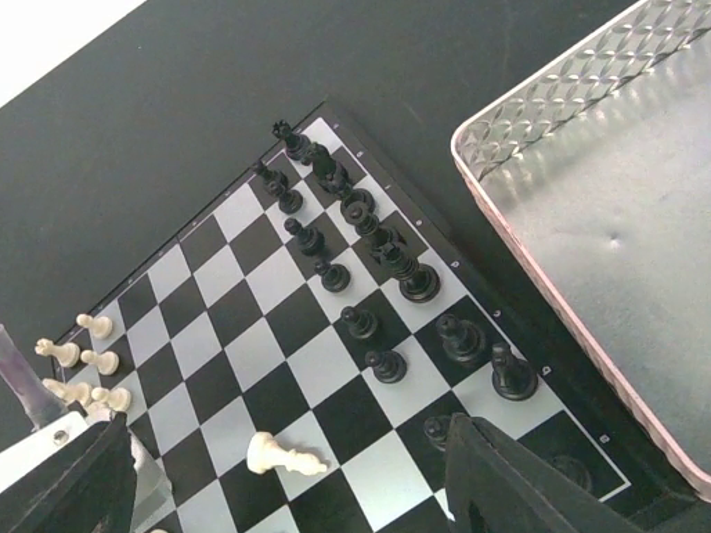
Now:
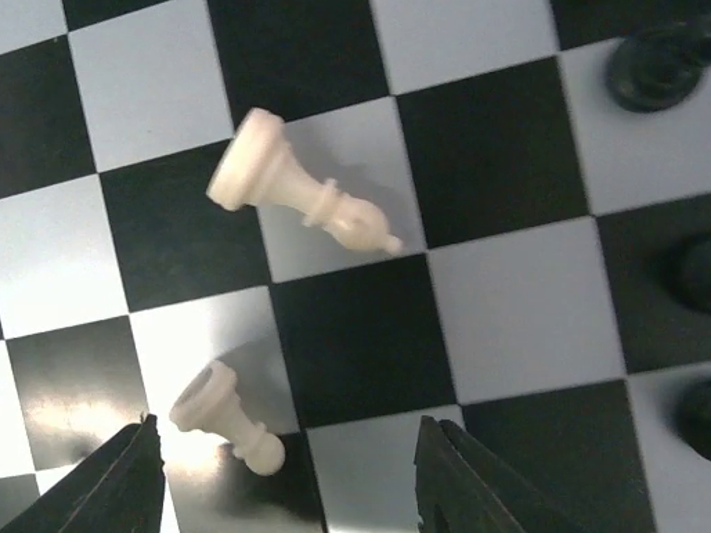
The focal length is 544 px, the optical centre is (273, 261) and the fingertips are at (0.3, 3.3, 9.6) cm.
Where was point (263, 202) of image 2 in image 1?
[271, 466]
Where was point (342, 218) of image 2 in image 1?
[298, 462]
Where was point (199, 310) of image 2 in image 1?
[264, 524]
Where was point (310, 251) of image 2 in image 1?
[298, 482]
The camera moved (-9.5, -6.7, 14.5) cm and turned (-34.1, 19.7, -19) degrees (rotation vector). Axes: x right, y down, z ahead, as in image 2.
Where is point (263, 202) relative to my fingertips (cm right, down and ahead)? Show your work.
Match in image 1: (271, 466)
Lens distortion: small
Corrected for the turn = (271, 466) rotated by (34.1, -19.7, 19) degrees = (62, 90)
Shift in x = 62 - 263 = -201 px
Pixels from centre = 62 - 273 = -211 px
Depth = (focal length * move right - pixels from centre * move ahead) / shift = (544 * (-9.5) - (-211) * 14.5) / (-201) = (-5168 - (-3059.5)) / (-201) = -2108.5 / (-201) = 10.5 cm
Right of the camera = (x - centre x) * depth / focal length = (263 - 273) * 10.5 / 544 = -0.2 cm
Down from the camera = (y - centre y) * depth / focal length = (202 - 261) * 10.5 / 544 = -1.1 cm
From the fingertips = (right, down, depth) - fingertips = (-0.2, -1.1, 10.5) - (0.3, 3.3, 9.6) = (-0.5, -4.4, 0.9) cm
Between the fingers? no
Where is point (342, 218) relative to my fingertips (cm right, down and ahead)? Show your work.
Match in image 1: (298, 462)
Lens distortion: small
Corrected for the turn = (298, 462) rotated by (34.1, -19.7, 19) degrees = (92, 95)
Shift in x = 92 - 342 = -250 px
Pixels from centre = 92 - 273 = -181 px
Depth = (focal length * move right - pixels from centre * move ahead) / shift = (544 * (-9.5) - (-181) * 14.5) / (-250) = (-5168 - (-2624.5)) / (-250) = -2543.5 / (-250) = 10.2 cm
Right of the camera = (x - centre x) * depth / focal length = (342 - 273) * 10.2 / 544 = 1.3 cm
Down from the camera = (y - centre y) * depth / focal length = (218 - 261) * 10.2 / 544 = -0.8 cm
From the fingertips = (right, down, depth) - fingertips = (1.3, -0.8, 10.2) - (0.3, 3.3, 9.6) = (1.0, -4.1, 0.6) cm
Between the fingers? no
